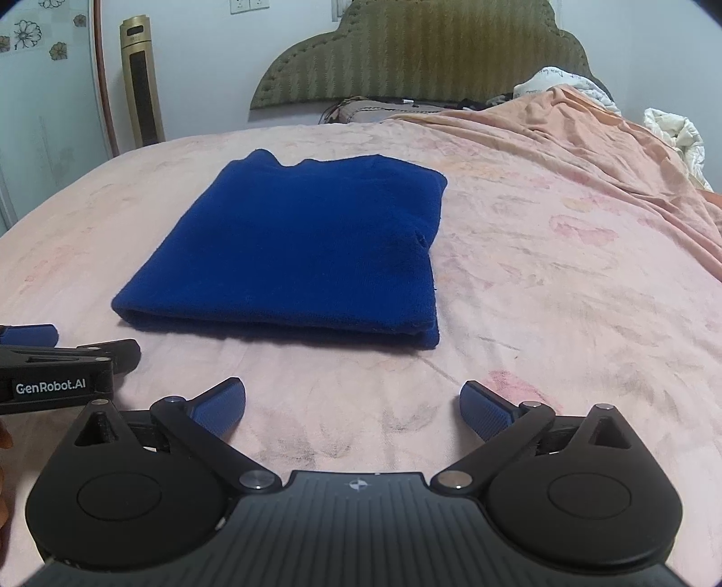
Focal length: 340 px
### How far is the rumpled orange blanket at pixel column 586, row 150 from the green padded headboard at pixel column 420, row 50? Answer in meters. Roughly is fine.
1.12

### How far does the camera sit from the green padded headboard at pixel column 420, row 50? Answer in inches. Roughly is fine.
46

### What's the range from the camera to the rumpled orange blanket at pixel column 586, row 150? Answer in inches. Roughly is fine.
18

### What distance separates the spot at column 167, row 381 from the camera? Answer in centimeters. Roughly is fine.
17

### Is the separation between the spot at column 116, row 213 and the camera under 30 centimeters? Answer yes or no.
No.

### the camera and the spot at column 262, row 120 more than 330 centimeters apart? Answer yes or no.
No.

